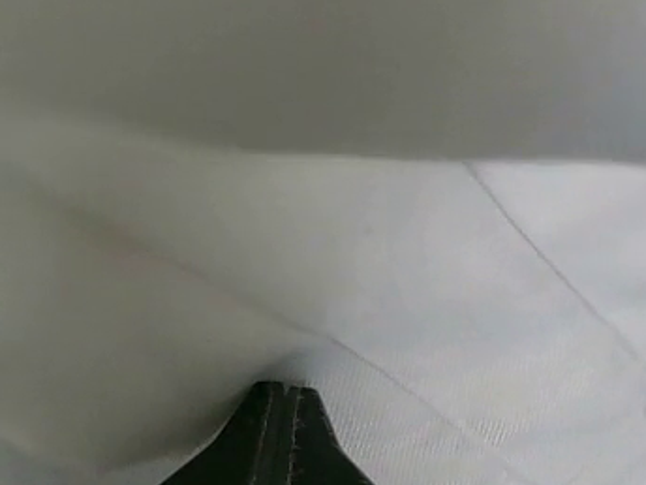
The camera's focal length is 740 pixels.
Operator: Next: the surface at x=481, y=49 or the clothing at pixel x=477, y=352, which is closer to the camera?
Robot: surface at x=481, y=49
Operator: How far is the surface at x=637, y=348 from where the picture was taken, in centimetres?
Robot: 17.7
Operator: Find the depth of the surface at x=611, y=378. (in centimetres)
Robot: 17.9
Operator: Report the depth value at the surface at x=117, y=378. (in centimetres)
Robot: 13.2
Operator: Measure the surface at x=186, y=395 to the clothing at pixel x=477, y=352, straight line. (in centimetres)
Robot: 6.3
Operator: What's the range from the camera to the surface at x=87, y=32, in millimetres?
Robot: 106
